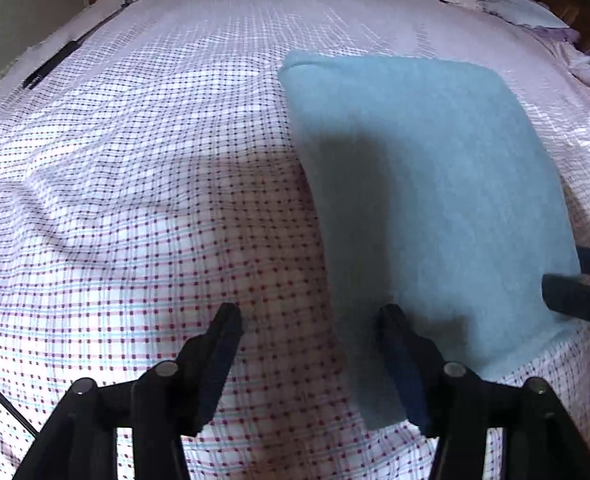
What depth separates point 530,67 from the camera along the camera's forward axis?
404 millimetres

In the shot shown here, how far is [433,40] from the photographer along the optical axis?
0.385m

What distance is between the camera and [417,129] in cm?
16.6

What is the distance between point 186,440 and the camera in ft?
0.341

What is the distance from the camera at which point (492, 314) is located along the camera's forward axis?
126 mm

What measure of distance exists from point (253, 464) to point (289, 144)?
194 millimetres

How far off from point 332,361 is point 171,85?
274mm

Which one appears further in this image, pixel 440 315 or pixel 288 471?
pixel 440 315

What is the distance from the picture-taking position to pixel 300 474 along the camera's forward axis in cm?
10.3

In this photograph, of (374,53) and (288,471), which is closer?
(288,471)

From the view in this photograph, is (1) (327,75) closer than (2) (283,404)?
No

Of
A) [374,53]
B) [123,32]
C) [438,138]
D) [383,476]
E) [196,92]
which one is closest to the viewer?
[383,476]

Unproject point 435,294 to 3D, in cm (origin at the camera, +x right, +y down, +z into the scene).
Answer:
(6.6, 2.6, 13.0)

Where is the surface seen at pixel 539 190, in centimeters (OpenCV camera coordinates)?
(16.1, -3.2, 14.9)

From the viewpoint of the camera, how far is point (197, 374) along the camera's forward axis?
80mm

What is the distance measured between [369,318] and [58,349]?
159 mm

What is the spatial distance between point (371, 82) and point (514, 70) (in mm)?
424

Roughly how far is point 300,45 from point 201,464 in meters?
0.397

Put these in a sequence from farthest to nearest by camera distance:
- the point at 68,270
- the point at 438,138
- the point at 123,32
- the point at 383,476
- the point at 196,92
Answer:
the point at 123,32, the point at 196,92, the point at 438,138, the point at 68,270, the point at 383,476

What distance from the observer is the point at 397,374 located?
0.095m

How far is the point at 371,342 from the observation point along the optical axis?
123 millimetres

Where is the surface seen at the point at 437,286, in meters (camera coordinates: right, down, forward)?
(0.068, 0.022, 0.132)

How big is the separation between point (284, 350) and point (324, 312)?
25mm
